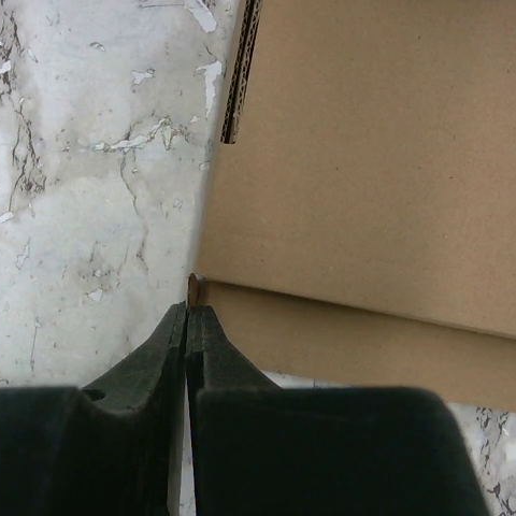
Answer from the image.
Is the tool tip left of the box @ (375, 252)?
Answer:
Yes.
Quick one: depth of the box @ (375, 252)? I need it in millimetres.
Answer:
Approximately 137mm.
